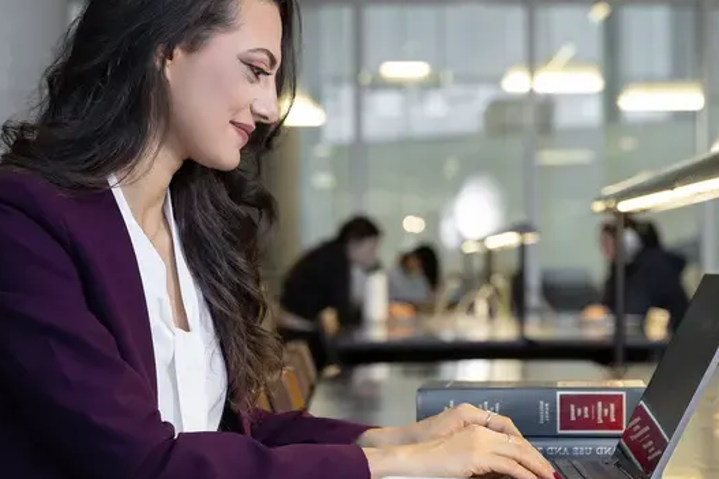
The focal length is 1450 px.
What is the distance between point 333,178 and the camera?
35.3 ft

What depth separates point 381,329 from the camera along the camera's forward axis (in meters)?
6.13

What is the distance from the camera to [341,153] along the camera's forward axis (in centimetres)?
1078

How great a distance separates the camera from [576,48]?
10.8 metres

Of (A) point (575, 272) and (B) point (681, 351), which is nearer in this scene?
(B) point (681, 351)

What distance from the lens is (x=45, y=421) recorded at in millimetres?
1456

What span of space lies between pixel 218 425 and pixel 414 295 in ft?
22.0

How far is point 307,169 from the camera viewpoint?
10.8 metres

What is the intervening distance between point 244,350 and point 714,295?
61 centimetres

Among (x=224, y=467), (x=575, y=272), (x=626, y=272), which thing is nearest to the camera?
(x=224, y=467)

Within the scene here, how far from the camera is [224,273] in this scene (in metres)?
1.99

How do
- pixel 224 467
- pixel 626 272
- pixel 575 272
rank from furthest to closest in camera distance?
pixel 575 272
pixel 626 272
pixel 224 467

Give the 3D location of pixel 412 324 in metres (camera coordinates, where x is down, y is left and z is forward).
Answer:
(0.39, -0.24, 6.59)

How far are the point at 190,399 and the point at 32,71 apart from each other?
218cm

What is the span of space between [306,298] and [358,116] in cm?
350

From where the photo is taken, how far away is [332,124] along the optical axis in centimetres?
1079

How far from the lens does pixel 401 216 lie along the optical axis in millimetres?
10749

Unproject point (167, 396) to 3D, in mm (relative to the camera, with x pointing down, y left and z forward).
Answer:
(184, 226, 1700)

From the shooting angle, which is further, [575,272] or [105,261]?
[575,272]

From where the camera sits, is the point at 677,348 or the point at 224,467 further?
the point at 677,348

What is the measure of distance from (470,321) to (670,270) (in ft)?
3.40

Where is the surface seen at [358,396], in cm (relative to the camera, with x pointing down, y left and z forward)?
(32, 0, 298)

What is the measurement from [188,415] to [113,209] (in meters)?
0.26
